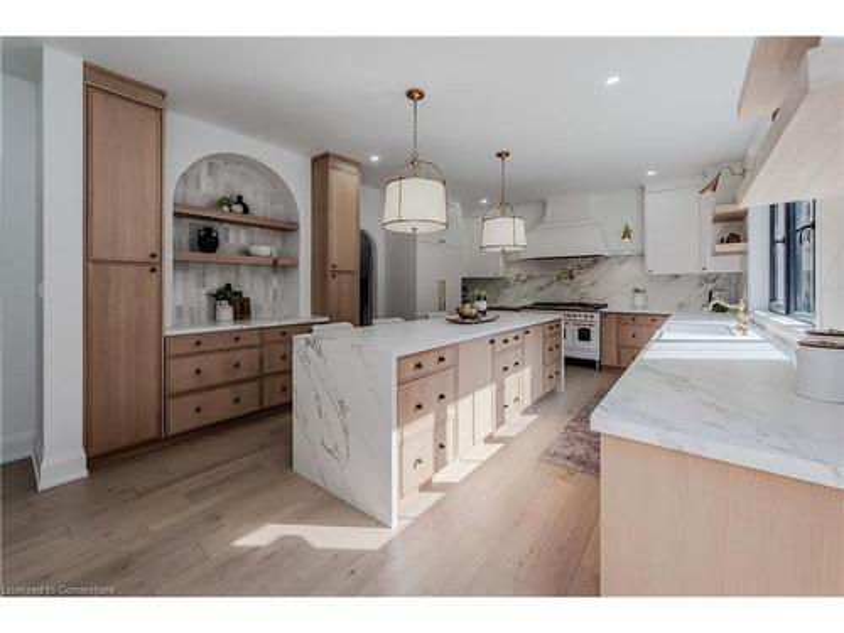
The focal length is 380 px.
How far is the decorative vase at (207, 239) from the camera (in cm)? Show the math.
Edge pixels: (207, 226), (207, 253)
True size ≈ 24.7 cm
Size in pixels = 253 − 226 = 27 px
Distance from the camera = focal length × true size / size in pixels = 380 × 24.7 / 27 = 347.6 cm
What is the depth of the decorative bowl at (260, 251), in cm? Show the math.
Edge pixels: (246, 250), (274, 251)
True size ≈ 27.3 cm
Size in pixels = √((274 − 246)² + (251 − 250)²) = 28 px
Distance from the camera = focal length × true size / size in pixels = 380 × 27.3 / 28 = 370.5 cm
